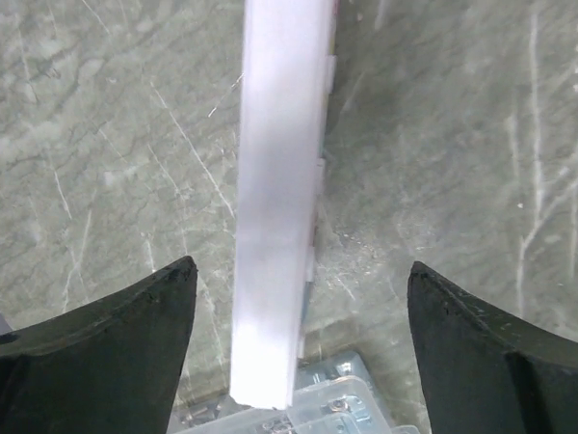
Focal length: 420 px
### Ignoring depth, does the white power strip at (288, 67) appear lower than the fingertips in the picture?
Nope.

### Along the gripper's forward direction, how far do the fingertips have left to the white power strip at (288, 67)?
5.6 centimetres.

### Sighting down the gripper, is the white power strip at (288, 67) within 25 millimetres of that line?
Nope

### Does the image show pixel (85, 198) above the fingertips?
Yep.

